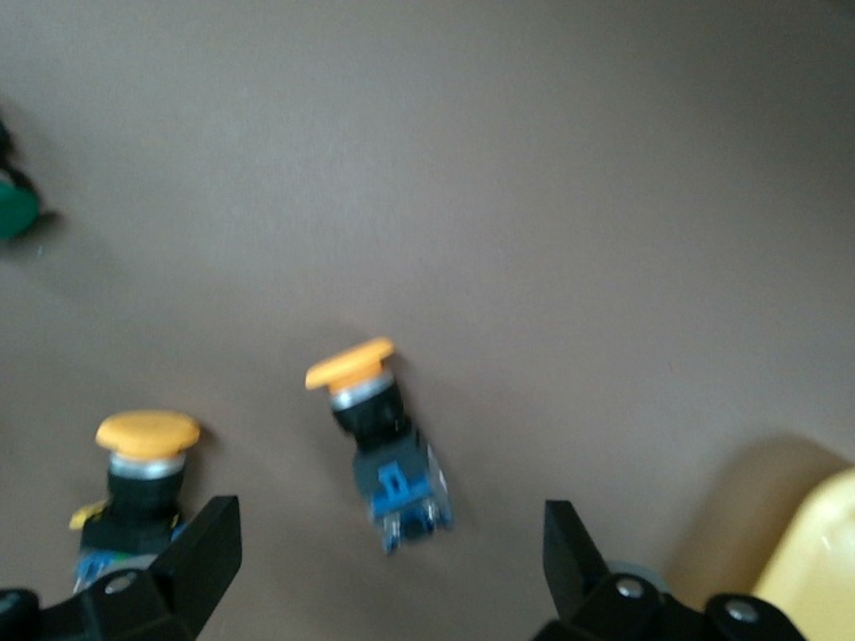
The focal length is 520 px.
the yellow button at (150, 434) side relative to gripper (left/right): left
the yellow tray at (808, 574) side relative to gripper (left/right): right
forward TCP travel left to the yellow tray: 6.4 centimetres
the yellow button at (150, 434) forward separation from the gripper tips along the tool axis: 5.4 centimetres
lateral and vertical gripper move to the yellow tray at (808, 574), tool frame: right by 18.6 centimetres, down by 6.5 centimetres
